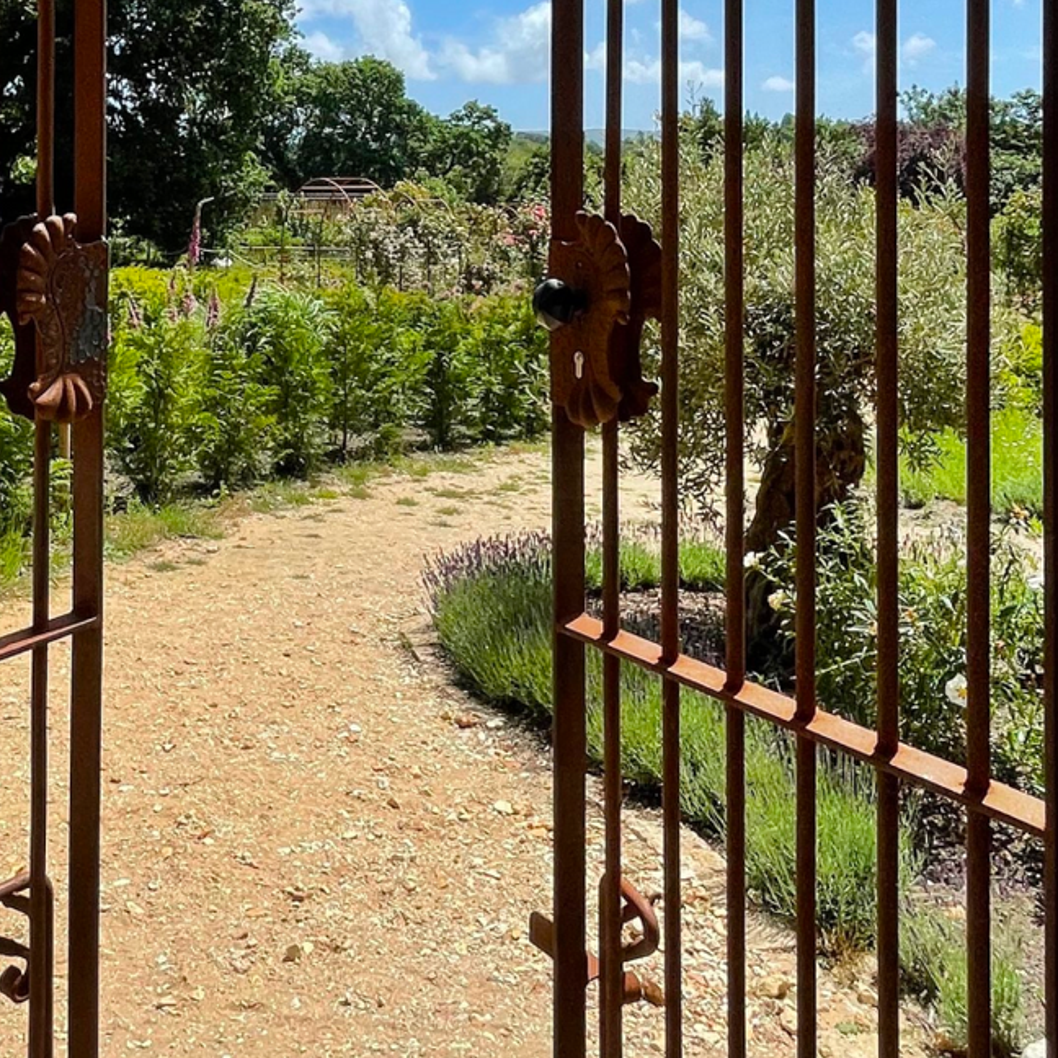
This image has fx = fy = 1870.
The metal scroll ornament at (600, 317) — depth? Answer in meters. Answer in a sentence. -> It's roughly 1.80 meters from the lens.
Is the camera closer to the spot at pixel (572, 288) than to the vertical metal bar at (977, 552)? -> no
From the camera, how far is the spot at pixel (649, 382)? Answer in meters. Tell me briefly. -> 1.78 meters, roughly.
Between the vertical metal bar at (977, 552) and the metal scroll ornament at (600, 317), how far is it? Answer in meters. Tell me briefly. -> Straight line: 0.46 meters.
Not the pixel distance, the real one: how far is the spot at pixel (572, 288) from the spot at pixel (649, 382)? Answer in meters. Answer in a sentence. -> My estimate is 0.12 meters.
